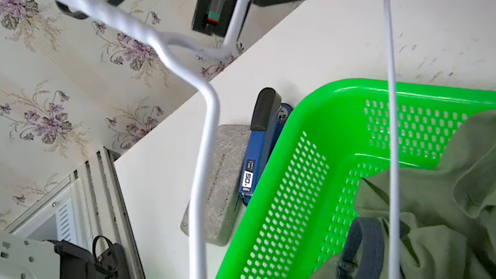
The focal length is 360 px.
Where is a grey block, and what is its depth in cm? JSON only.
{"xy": [234, 133], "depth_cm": 52.5}
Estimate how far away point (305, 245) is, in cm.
40.8
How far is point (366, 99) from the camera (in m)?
0.392
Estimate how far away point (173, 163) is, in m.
0.601
